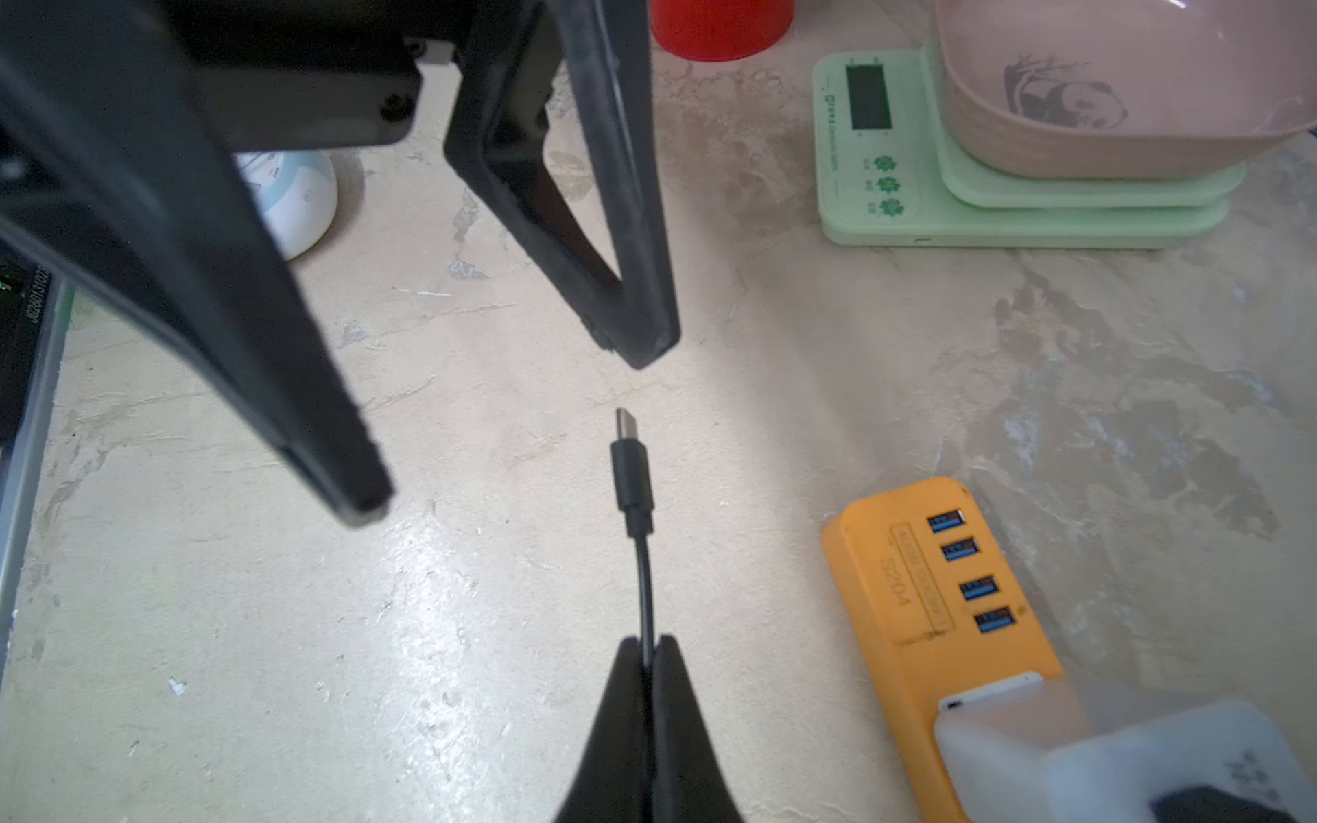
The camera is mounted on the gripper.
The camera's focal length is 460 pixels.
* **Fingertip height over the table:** 10.1 centimeters.
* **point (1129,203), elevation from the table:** 3.2 centimeters.
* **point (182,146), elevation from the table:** 17.9 centimeters.
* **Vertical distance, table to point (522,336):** 0.0 centimeters.
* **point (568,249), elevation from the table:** 12.3 centimeters.
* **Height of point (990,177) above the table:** 3.6 centimeters.
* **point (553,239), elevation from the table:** 12.4 centimeters.
